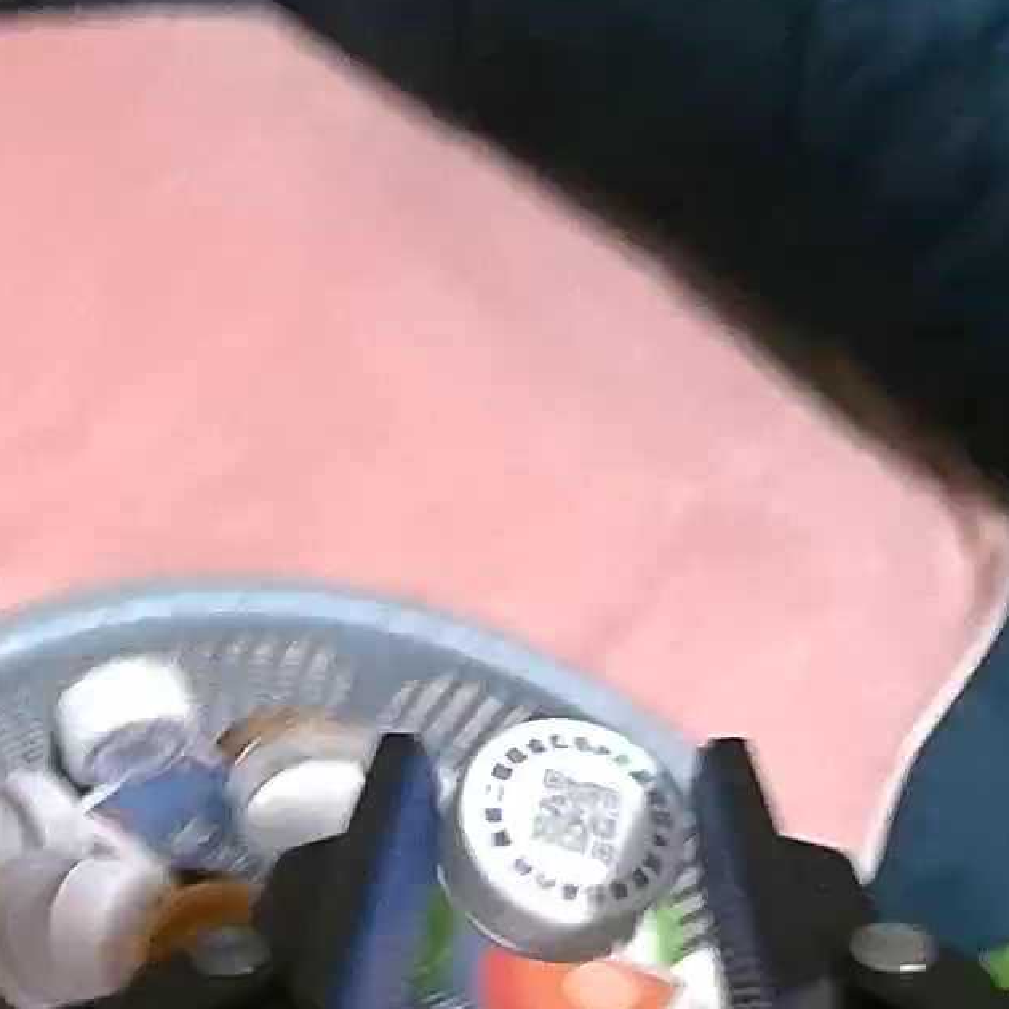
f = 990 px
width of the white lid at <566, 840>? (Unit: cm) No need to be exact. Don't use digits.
Three centimetres

